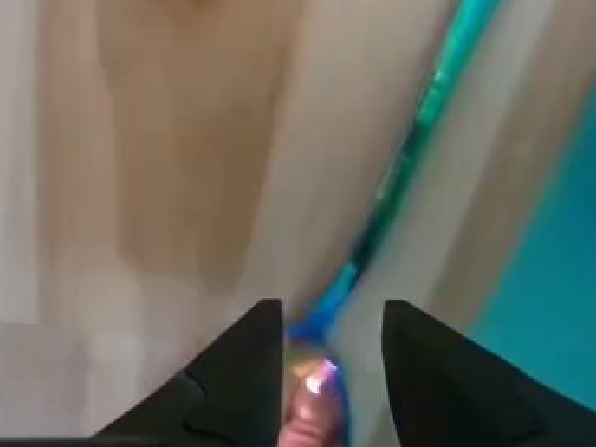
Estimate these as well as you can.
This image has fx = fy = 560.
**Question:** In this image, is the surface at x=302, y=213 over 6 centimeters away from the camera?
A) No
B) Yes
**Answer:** B)

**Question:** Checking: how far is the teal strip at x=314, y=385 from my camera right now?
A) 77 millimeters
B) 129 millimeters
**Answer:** B)

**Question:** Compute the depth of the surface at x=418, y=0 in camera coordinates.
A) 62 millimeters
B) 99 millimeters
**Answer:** B)

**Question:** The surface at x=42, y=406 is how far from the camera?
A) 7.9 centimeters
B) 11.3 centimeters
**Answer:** B)

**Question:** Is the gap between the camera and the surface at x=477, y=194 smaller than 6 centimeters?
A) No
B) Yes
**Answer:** A)

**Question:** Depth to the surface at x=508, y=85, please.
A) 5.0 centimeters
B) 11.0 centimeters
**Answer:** B)

